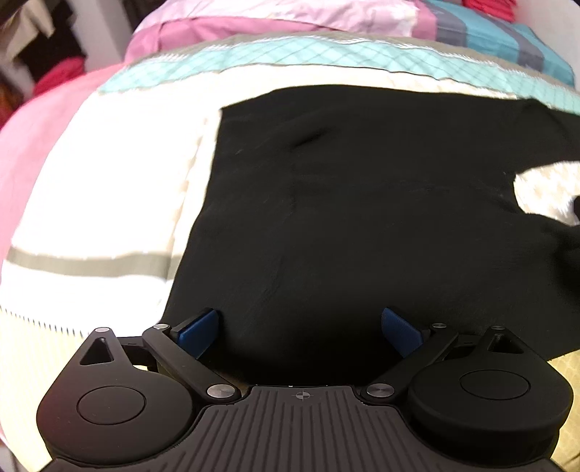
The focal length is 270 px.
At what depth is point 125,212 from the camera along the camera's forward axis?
200 mm

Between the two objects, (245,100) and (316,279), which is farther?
(245,100)

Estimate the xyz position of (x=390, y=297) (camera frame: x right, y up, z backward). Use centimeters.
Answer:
(5.4, -3.1, -15.3)

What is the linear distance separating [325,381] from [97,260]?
0.198m

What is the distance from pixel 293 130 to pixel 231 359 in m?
0.193

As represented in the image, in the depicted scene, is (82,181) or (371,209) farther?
(82,181)

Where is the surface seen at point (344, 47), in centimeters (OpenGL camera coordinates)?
(6.4, 27.6, -30.2)

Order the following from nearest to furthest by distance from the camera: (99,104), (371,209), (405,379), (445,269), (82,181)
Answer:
(405,379) → (445,269) → (371,209) → (82,181) → (99,104)

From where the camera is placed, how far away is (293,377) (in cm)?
13.4

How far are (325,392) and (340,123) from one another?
0.228m

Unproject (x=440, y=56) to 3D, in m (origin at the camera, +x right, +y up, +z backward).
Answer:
(0.216, 0.288, -0.295)

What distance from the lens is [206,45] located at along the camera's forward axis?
329 millimetres

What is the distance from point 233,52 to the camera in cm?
30.2

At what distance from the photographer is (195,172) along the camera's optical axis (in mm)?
217

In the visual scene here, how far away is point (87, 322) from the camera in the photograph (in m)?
0.153

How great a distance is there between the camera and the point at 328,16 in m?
0.565

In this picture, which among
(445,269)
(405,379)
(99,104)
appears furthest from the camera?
(99,104)

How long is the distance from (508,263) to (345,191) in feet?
0.442

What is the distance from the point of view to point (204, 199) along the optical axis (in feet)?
0.656

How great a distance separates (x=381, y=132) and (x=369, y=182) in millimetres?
66

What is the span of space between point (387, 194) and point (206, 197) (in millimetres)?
138

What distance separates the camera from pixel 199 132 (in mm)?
243

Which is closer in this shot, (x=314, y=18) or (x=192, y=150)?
(x=192, y=150)
